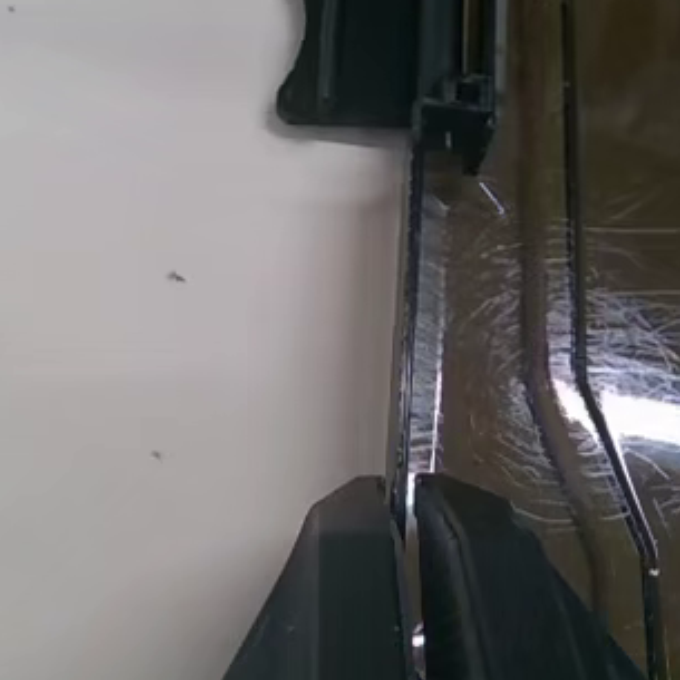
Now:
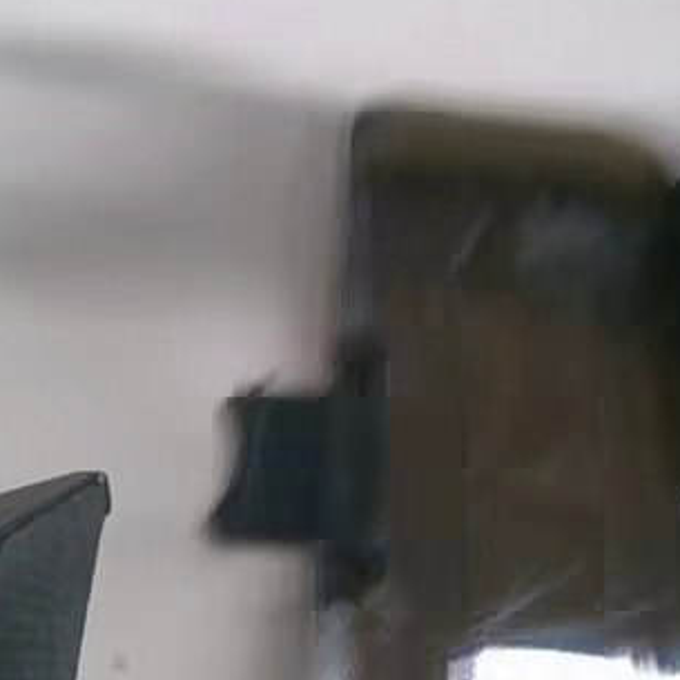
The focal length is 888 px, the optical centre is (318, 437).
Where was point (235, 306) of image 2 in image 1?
out of view
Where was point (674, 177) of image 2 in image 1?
out of view
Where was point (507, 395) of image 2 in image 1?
out of view
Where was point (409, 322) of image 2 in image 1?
out of view
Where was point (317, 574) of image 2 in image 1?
[410, 164]
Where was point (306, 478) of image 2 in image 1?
[393, 56]
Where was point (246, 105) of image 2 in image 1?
out of view
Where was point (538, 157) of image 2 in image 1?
out of view
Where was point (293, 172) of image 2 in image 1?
out of view
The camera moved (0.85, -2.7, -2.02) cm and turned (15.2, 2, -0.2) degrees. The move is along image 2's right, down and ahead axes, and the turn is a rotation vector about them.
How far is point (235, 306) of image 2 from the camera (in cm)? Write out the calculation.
Match in image 1: out of view, so can't triangulate
Depth ≈ 17.8 cm
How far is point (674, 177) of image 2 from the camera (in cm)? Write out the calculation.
Match in image 1: out of view, so can't triangulate
Depth ≈ 21.3 cm
